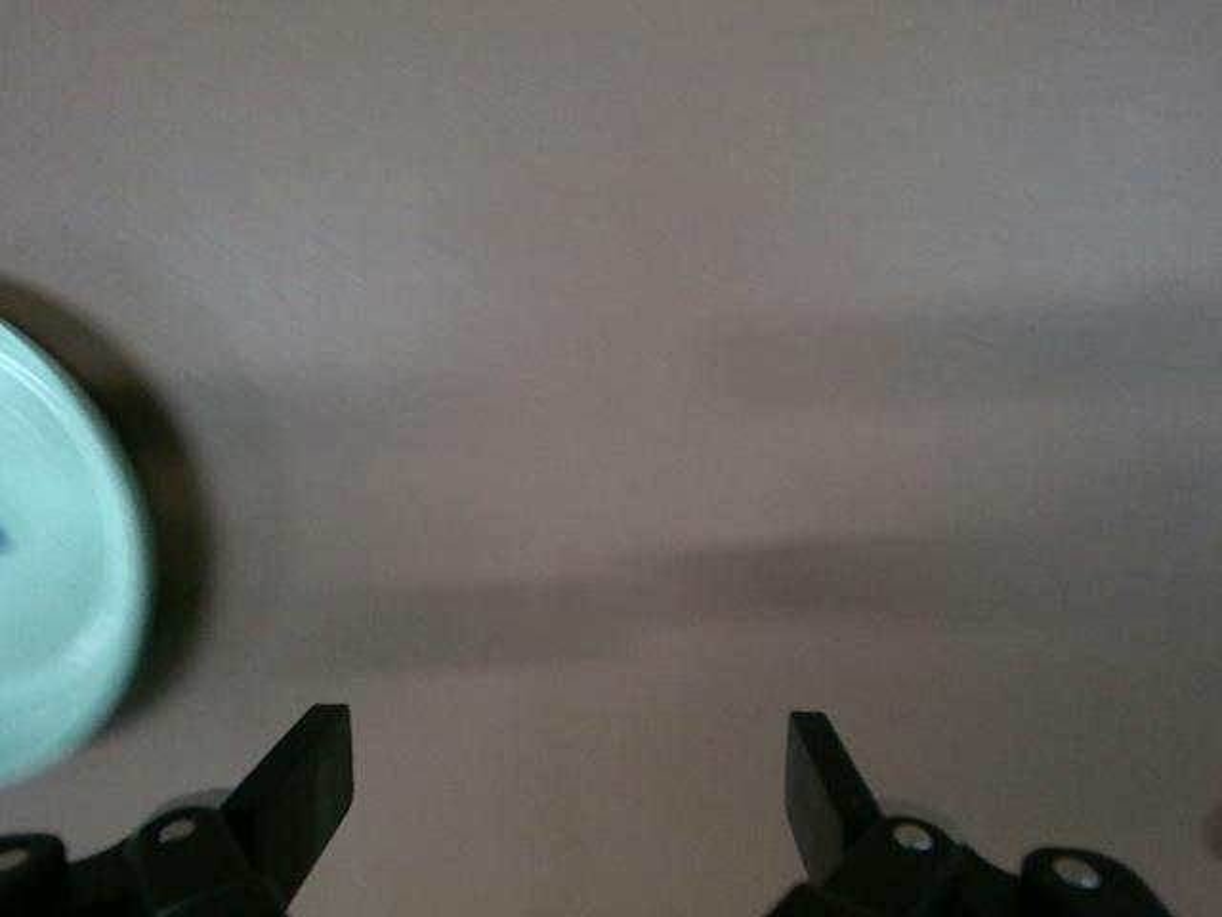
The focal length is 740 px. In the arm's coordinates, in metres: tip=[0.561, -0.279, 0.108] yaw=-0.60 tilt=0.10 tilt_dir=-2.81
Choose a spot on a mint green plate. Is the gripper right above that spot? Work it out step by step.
Mint green plate: at (73, 530)
Spot straight below the gripper: (608, 581)
Gap right in the image: about -0.202 m
Gap up in the image: about 0.022 m
Image right, in the arm's axes = (cos(yaw), sin(yaw)) = (cos(-0.60), sin(-0.60)) = (0.825, -0.565)
Image up, in the arm's axes = (-sin(yaw), cos(yaw)) = (0.565, 0.825)
Move = gap right * image right + gap up * image up = -0.202 * (0.825, -0.565) + 0.022 * (0.565, 0.825) = (-0.154, 0.132) m
Target = tip + move = (0.561, -0.279) + (-0.154, 0.132) = (0.407, -0.147) m
Distance to move = sqrt((-0.154)^2 + 0.132^2) = 0.203 m
Lined up (within 0.02 m)? 0.203 >= 0.02, so no
